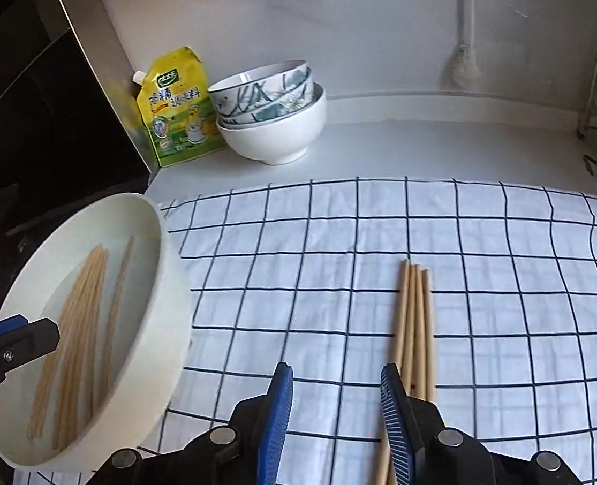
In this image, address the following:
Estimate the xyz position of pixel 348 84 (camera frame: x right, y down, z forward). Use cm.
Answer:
(6.2, -22.3, 42.0)

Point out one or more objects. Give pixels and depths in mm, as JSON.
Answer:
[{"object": "cloth", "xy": [459, 351], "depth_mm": 205}, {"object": "yellow seasoning pouch", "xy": [179, 111], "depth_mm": 458}, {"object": "dark grid", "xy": [522, 277], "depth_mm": 228}]

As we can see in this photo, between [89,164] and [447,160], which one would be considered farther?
[89,164]

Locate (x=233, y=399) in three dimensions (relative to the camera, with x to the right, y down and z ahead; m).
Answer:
(-0.052, 0.115, 0.223)

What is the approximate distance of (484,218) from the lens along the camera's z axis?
268mm

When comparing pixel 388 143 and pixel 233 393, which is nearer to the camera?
pixel 233 393

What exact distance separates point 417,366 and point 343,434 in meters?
0.069

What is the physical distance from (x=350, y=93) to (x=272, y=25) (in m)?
0.148

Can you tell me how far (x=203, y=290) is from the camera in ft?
0.996

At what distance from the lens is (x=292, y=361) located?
0.232 meters

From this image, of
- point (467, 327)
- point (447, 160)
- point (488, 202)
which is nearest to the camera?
point (467, 327)

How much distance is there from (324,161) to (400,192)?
0.430ft

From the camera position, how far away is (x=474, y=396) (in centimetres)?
18.1

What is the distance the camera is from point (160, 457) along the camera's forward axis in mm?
68

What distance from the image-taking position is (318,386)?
0.215 m

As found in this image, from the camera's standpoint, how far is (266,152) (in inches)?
14.83

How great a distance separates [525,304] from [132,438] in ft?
1.051

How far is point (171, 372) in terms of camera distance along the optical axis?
0.725 ft
